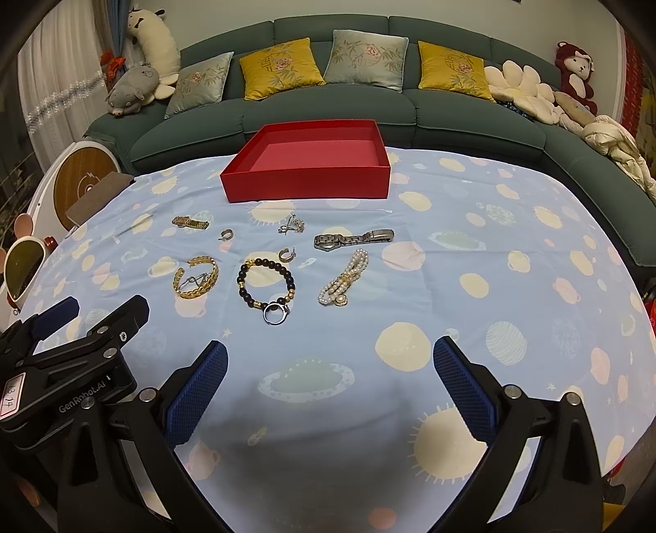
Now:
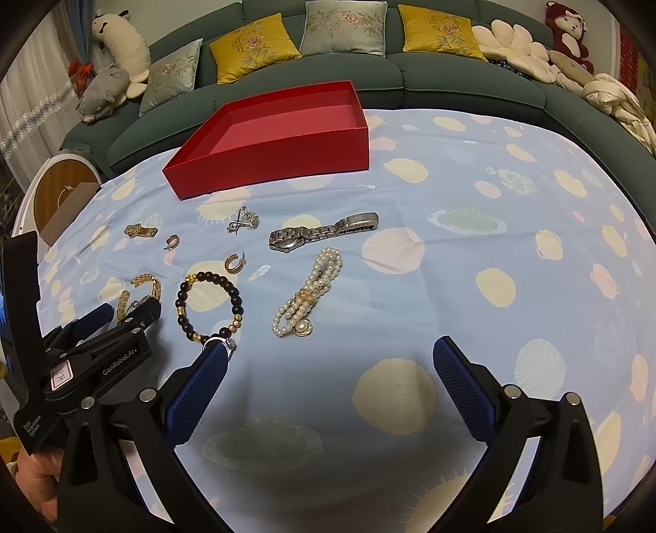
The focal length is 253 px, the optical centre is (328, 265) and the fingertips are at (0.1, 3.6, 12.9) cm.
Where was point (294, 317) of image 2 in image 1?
[336, 292]
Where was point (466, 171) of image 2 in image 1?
[460, 204]
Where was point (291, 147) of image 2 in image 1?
[328, 174]
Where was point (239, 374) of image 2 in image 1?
[292, 329]
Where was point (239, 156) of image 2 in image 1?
[286, 175]
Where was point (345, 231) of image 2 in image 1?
[370, 240]
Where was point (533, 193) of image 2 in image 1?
[512, 223]
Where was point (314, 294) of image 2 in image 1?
[350, 278]
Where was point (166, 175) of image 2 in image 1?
[221, 181]
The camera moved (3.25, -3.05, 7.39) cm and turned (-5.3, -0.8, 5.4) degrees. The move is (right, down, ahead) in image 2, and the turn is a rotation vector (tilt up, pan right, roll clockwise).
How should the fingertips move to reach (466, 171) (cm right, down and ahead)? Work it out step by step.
In image 1: (460, 204)
Lens distortion: too large to triangulate
Depth by eye ≈ 23.2 cm
Right of the camera ≈ 15.1 cm
Down from the camera ≈ -10.3 cm
Offset = (right, down, depth) - fingertips = (15.1, -10.3, 23.2) - (0.1, 3.6, 12.9) = (15.0, -13.9, 10.3) cm
Between the fingers? no
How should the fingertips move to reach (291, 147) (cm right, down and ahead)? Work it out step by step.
In image 1: (328, 174)
Lens distortion: too large to triangulate
Depth by eye ≈ 22.6 cm
Right of the camera ≈ -3.6 cm
Down from the camera ≈ -11.5 cm
Offset = (right, down, depth) - fingertips = (-3.6, -11.5, 22.6) - (0.1, 3.6, 12.9) = (-3.7, -15.1, 9.7) cm
Between the fingers? no
